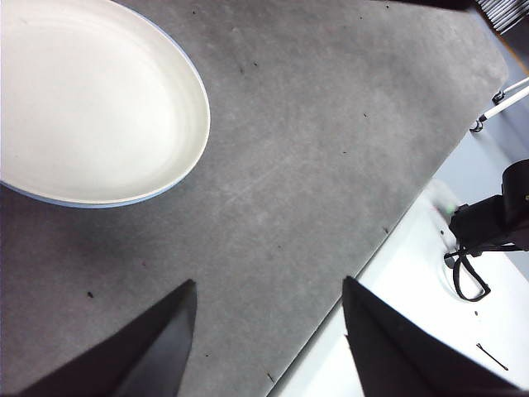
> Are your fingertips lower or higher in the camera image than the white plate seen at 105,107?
In the camera image, the fingertips appear lower than the white plate seen at 105,107.
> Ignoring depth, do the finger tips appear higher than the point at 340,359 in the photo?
Yes.
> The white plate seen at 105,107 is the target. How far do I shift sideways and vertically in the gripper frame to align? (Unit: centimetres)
Shift 14.2 cm left and 3.1 cm up.
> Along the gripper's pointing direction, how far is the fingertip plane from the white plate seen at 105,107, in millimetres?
223 mm more.
